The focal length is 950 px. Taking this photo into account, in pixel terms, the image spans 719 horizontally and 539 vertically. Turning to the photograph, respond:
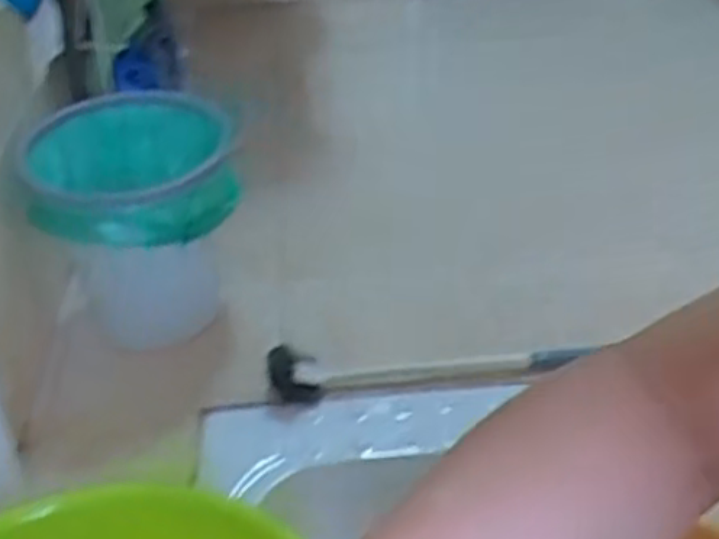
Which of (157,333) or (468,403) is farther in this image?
(157,333)

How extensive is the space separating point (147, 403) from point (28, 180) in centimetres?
38.7

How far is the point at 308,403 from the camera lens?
1.20 metres

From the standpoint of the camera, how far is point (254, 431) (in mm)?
1140

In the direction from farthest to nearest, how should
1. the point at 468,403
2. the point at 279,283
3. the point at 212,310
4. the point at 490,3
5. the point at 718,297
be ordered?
the point at 490,3
the point at 279,283
the point at 212,310
the point at 468,403
the point at 718,297

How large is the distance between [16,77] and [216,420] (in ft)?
1.50

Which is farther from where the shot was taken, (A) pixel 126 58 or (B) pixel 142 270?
(A) pixel 126 58

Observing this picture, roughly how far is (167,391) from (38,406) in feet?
0.57

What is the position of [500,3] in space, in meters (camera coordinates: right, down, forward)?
(0.326, -0.614, 2.196)

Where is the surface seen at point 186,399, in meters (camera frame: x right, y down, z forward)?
(-0.248, 0.186, 1.356)

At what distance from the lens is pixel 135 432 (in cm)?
135.8

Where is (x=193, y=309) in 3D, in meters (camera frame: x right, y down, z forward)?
(-0.222, 0.053, 1.266)

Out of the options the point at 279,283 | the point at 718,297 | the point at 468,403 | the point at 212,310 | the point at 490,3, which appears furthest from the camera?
the point at 490,3

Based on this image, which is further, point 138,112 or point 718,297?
point 138,112

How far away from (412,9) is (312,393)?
1.22 m

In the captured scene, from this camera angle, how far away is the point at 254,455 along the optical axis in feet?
3.73

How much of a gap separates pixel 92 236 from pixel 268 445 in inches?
12.71

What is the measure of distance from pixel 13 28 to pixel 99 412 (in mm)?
593

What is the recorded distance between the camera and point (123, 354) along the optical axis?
129.1cm

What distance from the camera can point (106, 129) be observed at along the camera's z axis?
1.24m

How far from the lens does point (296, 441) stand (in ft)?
3.75

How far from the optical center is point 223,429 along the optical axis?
1143 mm

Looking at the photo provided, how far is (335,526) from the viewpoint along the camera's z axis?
116.5cm
